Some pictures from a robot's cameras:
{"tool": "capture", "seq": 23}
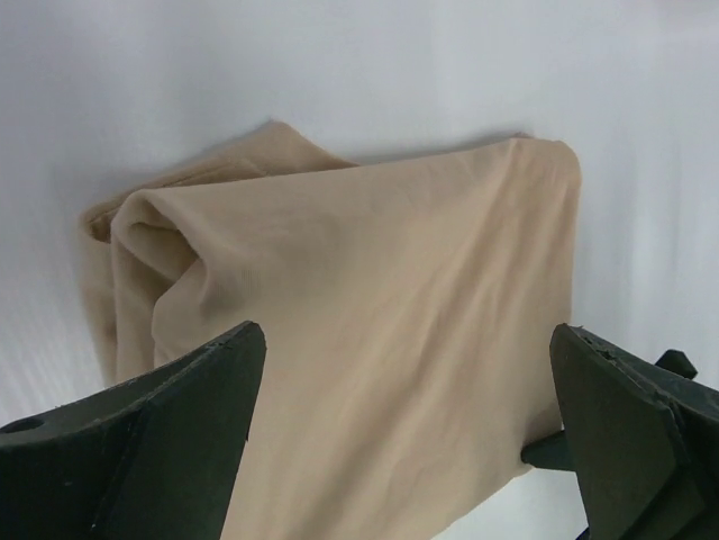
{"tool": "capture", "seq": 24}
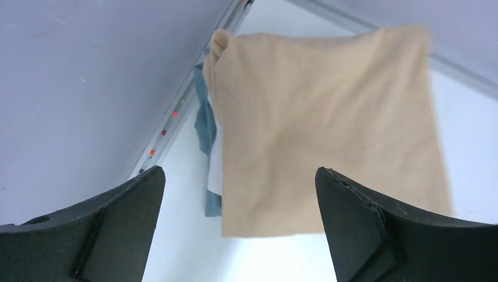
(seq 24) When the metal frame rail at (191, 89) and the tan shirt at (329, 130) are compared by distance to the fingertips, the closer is the tan shirt.
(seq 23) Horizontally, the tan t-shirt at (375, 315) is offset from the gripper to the left.
